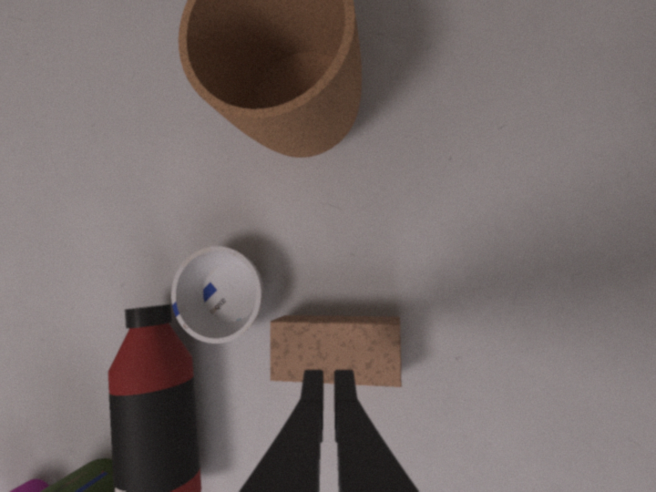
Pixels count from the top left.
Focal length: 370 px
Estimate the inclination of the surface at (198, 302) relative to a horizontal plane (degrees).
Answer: 62
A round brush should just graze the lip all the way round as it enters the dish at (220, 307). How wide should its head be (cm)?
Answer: 6.0
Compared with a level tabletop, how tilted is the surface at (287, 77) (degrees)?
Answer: 0
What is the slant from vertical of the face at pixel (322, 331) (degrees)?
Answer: 90
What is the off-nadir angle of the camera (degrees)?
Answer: 11
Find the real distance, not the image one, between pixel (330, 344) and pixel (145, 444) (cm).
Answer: 13.2
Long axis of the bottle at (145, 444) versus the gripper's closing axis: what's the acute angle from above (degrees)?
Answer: 84
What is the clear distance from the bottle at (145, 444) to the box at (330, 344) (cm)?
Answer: 6.2
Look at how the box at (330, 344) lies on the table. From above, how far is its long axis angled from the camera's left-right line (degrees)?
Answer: 0
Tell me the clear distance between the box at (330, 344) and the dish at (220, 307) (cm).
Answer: 1.1
